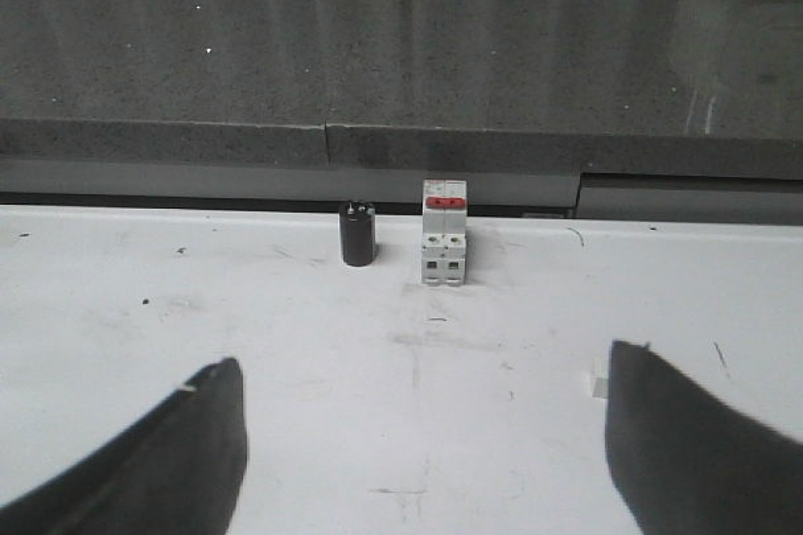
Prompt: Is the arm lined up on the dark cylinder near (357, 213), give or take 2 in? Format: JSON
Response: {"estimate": false}

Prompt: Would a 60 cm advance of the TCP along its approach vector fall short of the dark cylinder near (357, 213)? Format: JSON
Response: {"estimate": false}

